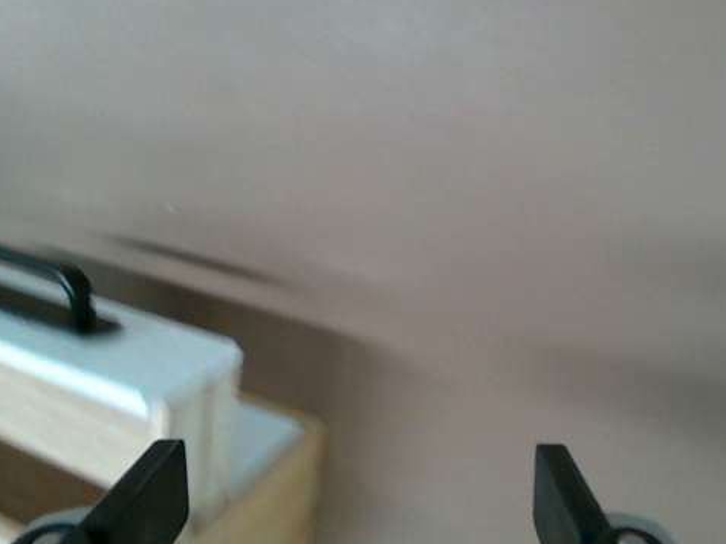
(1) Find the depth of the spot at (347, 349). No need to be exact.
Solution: The distance from the camera to the spot at (347, 349) is 18in.
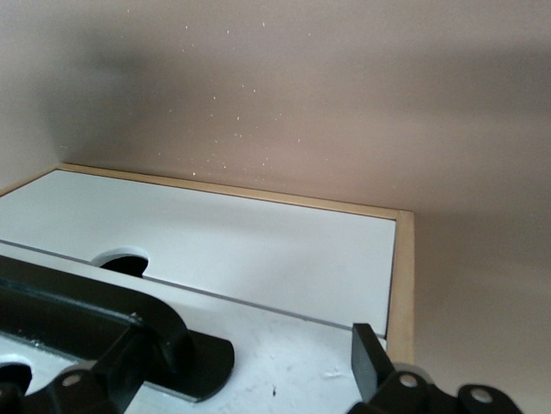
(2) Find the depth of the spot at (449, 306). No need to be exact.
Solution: The distance from the camera to the spot at (449, 306) is 11in.
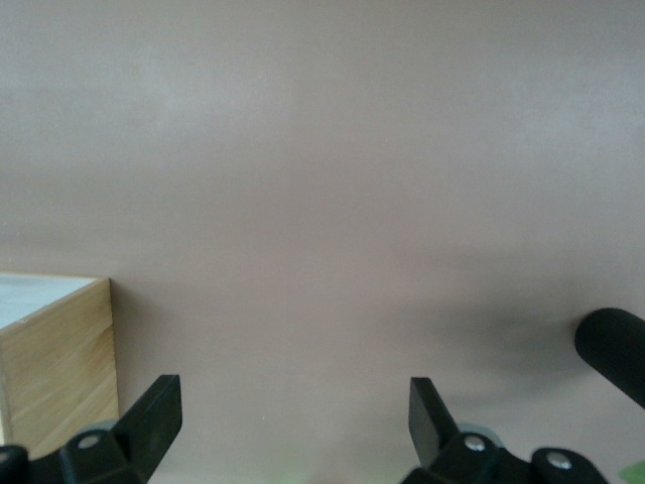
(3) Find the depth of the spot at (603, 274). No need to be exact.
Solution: The distance from the camera to the spot at (603, 274) is 22in.
